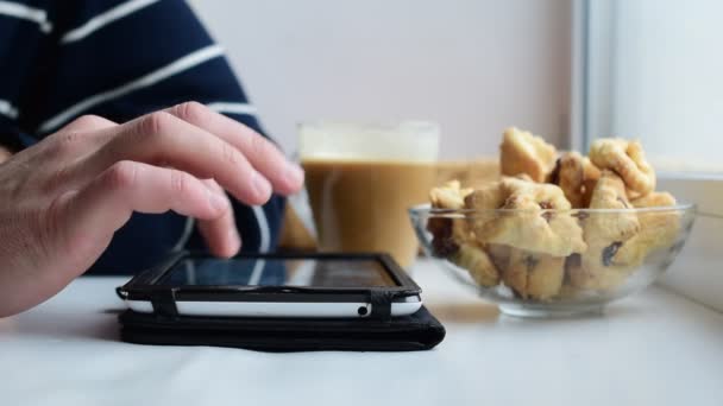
Comparing the glass tumbler of coffee with the black tablet case, the object at greater depth is the glass tumbler of coffee.
The distance from the tablet at (275,286) to the clear glass bowl of pastries at (557,228) is 13.1 centimeters.
The distance between the lens and the tablet is 50.2 centimeters.
Between the glass tumbler of coffee at (368,183) and the black tablet case at (285,332), the distance is 28.5 centimeters.
The depth of the clear glass bowl of pastries at (557,228) is 53.5 centimeters.
The camera depth at the glass bowl rim is 55.2 centimeters.
